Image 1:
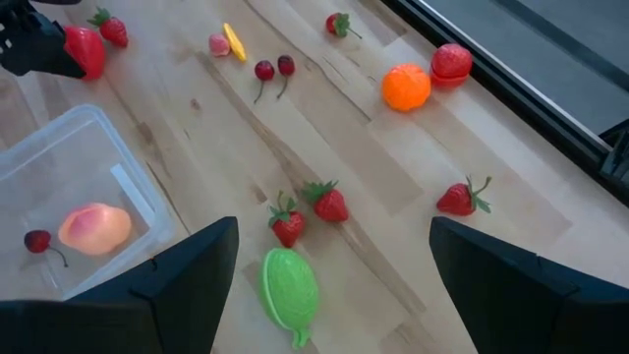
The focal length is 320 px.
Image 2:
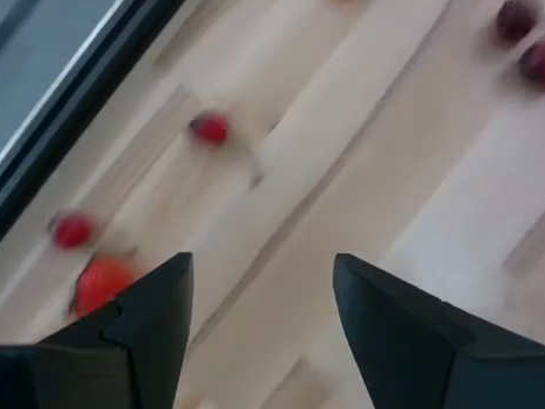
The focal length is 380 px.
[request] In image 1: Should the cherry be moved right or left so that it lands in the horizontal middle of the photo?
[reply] right
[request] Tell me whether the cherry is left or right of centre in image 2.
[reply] left
